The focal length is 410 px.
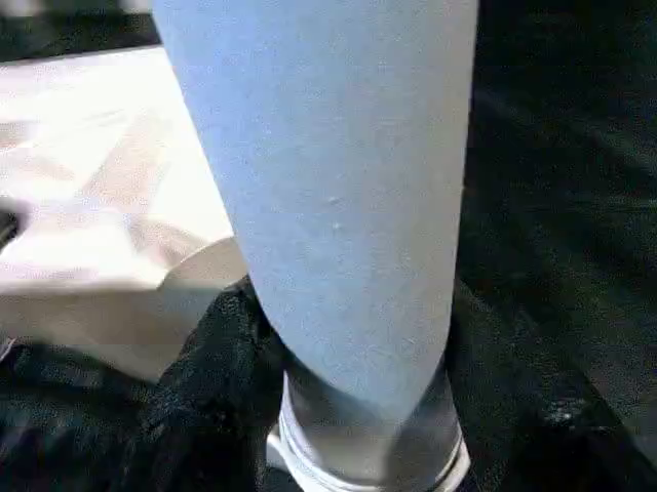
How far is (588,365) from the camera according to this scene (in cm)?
18.1

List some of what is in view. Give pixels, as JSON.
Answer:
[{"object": "leg", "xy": [329, 185]}]

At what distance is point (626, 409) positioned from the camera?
0.166 meters
